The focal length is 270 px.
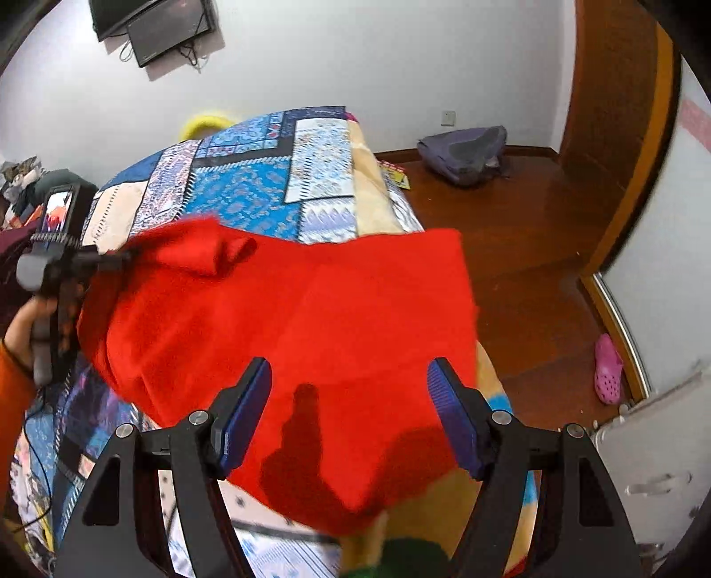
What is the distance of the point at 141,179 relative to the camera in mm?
497

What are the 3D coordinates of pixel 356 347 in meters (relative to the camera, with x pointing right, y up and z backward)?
(0.005, -0.036, -0.181)

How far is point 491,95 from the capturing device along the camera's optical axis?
100.5cm

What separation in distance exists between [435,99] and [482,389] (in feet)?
4.516

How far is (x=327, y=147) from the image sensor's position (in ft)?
1.584

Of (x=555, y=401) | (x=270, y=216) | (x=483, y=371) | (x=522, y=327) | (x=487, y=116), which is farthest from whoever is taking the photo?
(x=487, y=116)

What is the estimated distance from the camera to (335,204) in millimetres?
405

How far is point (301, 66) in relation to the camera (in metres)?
0.863

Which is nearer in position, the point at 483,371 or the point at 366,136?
the point at 483,371

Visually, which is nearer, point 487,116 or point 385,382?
point 385,382

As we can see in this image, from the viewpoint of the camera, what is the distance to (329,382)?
0.551ft

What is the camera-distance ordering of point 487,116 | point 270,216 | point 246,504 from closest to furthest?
point 246,504 → point 270,216 → point 487,116

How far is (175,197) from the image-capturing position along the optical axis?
0.455m

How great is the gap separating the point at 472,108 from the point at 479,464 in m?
1.566

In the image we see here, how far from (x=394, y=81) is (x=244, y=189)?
3.353ft

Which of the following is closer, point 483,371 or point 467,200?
point 483,371

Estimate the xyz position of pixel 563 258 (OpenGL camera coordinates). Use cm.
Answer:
(85.9, 14.1, -83.7)

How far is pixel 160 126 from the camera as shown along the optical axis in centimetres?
90.7

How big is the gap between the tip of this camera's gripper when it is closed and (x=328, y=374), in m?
0.047

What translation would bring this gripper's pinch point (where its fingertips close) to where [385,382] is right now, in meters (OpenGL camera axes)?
(0.022, -0.019, -0.036)

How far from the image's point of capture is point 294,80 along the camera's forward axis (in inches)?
35.98

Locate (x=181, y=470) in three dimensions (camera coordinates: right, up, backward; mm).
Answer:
(-42, -44, -48)

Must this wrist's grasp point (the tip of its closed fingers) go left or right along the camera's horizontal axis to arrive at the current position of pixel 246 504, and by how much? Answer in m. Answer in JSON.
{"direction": "left", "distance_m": 0.068}

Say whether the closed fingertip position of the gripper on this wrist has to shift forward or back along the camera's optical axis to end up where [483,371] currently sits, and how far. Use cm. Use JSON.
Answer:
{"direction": "forward", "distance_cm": 8.5}

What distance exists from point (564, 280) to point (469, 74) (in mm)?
1059

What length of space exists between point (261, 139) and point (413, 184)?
86.7 centimetres
